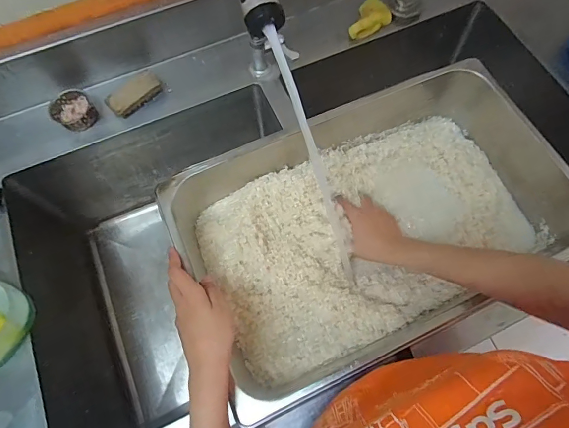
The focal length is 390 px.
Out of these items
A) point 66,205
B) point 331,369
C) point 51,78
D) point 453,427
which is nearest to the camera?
point 453,427

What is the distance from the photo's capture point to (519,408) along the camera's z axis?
233mm

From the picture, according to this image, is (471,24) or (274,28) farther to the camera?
(471,24)

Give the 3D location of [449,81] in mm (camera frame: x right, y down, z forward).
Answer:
(272, -218, 624)

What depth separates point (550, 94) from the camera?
75.9 cm

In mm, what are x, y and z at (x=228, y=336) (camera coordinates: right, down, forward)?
(-61, 135, 435)

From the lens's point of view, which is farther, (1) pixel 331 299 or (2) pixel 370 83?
(2) pixel 370 83

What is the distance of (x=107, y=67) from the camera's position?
0.76 metres

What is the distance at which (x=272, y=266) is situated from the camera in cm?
54.3

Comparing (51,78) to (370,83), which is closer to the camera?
(51,78)

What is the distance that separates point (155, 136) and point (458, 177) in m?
0.57

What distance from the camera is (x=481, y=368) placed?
0.26m

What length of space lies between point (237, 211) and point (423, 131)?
0.35 m

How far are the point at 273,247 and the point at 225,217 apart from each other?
0.09 metres

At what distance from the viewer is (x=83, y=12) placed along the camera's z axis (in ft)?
2.21

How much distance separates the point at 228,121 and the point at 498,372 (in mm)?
700

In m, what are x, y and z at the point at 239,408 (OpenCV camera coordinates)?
(-0.048, 0.211, 0.433)

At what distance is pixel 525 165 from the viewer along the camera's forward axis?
56.5 cm

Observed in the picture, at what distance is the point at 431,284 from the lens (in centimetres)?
54.0

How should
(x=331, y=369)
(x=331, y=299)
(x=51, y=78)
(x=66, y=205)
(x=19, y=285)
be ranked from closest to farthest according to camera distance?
(x=331, y=369) → (x=331, y=299) → (x=19, y=285) → (x=51, y=78) → (x=66, y=205)

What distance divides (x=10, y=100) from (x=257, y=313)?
0.60 m

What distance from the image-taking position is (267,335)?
54.5 centimetres

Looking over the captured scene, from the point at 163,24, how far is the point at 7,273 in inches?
19.98
